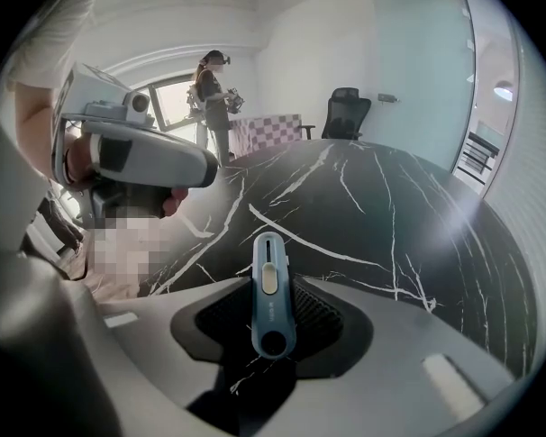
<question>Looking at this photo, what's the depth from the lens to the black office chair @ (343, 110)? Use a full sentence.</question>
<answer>Relative to the camera, the black office chair @ (343, 110) sits at a depth of 118.0 centimeters.</answer>
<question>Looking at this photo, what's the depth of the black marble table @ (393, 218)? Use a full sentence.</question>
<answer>Relative to the camera, the black marble table @ (393, 218) sits at a depth of 15.0 centimeters.</answer>
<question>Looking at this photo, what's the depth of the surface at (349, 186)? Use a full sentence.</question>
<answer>Relative to the camera, the surface at (349, 186) sits at a depth of 21.5 centimeters.</answer>
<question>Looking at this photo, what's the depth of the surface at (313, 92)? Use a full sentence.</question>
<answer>Relative to the camera, the surface at (313, 92) sits at a depth of 141.3 centimeters.</answer>
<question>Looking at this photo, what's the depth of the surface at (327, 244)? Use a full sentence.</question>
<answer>Relative to the camera, the surface at (327, 244) sits at a depth of 13.9 centimeters.</answer>
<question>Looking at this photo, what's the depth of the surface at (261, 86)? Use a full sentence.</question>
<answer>Relative to the camera, the surface at (261, 86) sits at a depth of 203.8 centimeters.</answer>
